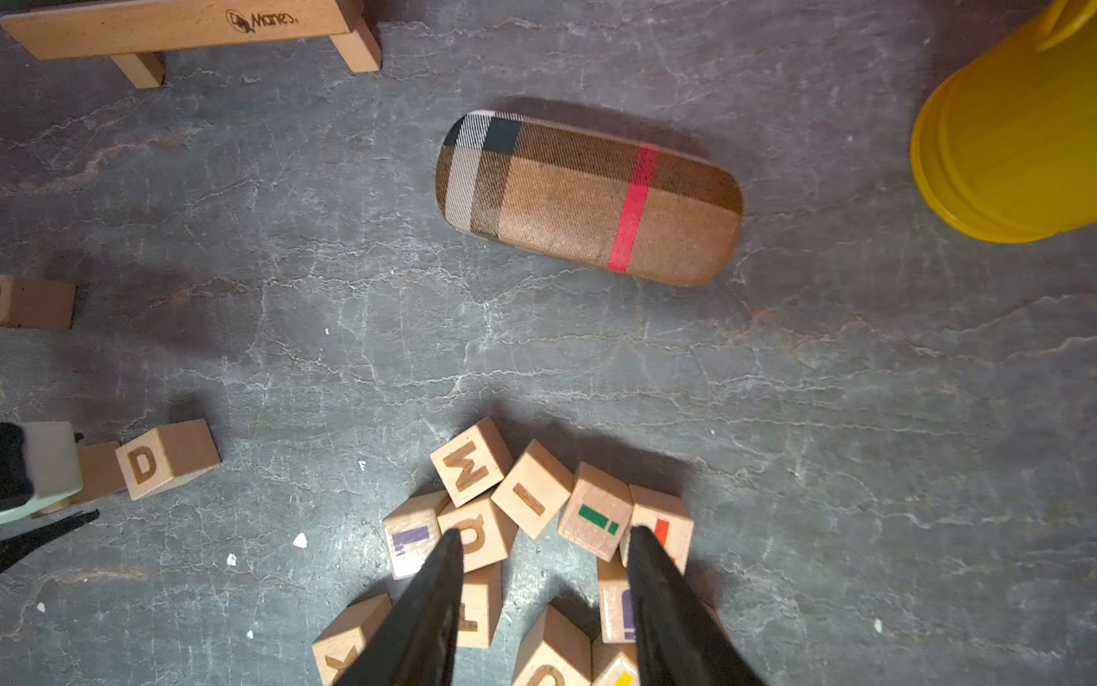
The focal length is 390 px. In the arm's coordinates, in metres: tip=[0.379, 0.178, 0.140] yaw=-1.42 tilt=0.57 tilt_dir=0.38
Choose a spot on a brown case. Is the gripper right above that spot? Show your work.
Brown case: at (603, 201)
Spot straight below the gripper: (575, 451)
Error right in the picture: about 0.016 m
Error up in the picture: about 0.121 m
Picture right, in the arm's axes = (cos(yaw), sin(yaw)) = (cos(-1.42), sin(-1.42)) = (0.150, -0.989)
Picture up, in the arm's axes = (-sin(yaw), cos(yaw)) = (0.989, 0.150)
Move = error right * picture right + error up * picture up = 0.016 * (0.150, -0.989) + 0.121 * (0.989, 0.150) = (0.122, 0.002) m
Target = tip + move = (0.379, 0.178) + (0.122, 0.002) = (0.501, 0.180) m
Distance to move = sqrt(0.122^2 + 0.002^2) = 0.122 m
Lined up (within 0.02 m)? 0.122 >= 0.02, so no
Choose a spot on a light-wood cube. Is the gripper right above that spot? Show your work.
Light-wood cube: at (169, 455)
Spot straight below the gripper: (575, 451)
Error right in the picture: about -0.232 m
Error up in the picture: about -0.004 m
Picture right, in the arm's axes = (cos(yaw), sin(yaw)) = (cos(-1.42), sin(-1.42)) = (0.150, -0.989)
Picture up, in the arm's axes = (-sin(yaw), cos(yaw)) = (0.989, 0.150)
Move = error right * picture right + error up * picture up = -0.232 * (0.150, -0.989) + (-0.004) * (0.989, 0.150) = (-0.039, 0.229) m
Target = tip + move = (0.379, 0.178) + (-0.039, 0.229) = (0.340, 0.407) m
Distance to move = sqrt((-0.039)^2 + 0.229^2) = 0.232 m
Lined up (within 0.02 m)? 0.232 >= 0.02, so no
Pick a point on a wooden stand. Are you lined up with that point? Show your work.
Wooden stand: at (127, 30)
Spot straight below the gripper: (575, 451)
Error right in the picture: about -0.236 m
Error up in the picture: about 0.212 m
Picture right, in the arm's axes = (cos(yaw), sin(yaw)) = (cos(-1.42), sin(-1.42)) = (0.150, -0.989)
Picture up, in the arm's axes = (-sin(yaw), cos(yaw)) = (0.989, 0.150)
Move = error right * picture right + error up * picture up = -0.236 * (0.150, -0.989) + 0.212 * (0.989, 0.150) = (0.174, 0.265) m
Target = tip + move = (0.379, 0.178) + (0.174, 0.265) = (0.553, 0.443) m
Distance to move = sqrt(0.174^2 + 0.265^2) = 0.317 m
Lined up (within 0.02 m)? 0.317 >= 0.02, so no
